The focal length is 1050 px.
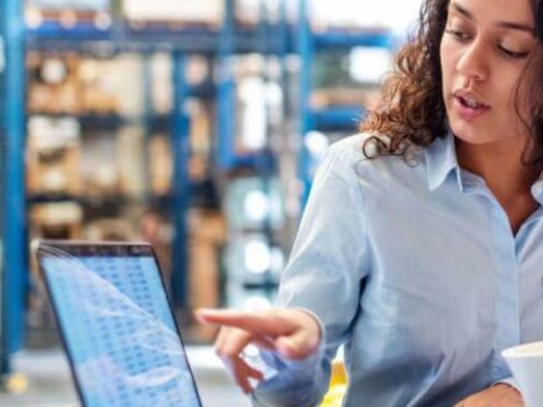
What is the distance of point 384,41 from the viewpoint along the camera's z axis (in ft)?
21.4

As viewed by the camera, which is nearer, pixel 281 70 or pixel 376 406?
pixel 376 406

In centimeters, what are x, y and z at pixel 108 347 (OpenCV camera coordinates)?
(-18, 16, 119)

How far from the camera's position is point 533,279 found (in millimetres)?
1767

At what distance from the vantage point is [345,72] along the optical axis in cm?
662

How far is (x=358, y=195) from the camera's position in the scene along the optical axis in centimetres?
180

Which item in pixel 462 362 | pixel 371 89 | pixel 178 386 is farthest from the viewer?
pixel 371 89

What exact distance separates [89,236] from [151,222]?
2.10 ft

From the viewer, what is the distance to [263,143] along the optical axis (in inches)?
329

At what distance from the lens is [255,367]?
1423 mm

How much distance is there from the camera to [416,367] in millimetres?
1780

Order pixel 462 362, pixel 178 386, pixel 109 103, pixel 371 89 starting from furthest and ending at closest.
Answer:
pixel 109 103
pixel 371 89
pixel 462 362
pixel 178 386

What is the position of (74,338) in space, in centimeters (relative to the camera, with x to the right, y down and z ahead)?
(-20, 14, 110)

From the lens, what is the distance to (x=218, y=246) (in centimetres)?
978

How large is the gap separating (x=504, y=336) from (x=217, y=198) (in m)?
8.69

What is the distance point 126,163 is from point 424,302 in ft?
27.8

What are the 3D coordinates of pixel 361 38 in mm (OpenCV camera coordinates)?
(552, -1014, 6399)

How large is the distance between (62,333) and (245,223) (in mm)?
8668

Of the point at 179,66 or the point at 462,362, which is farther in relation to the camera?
the point at 179,66

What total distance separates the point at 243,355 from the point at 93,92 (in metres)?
8.46

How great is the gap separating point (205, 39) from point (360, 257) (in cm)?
635

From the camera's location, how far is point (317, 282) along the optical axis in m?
1.74
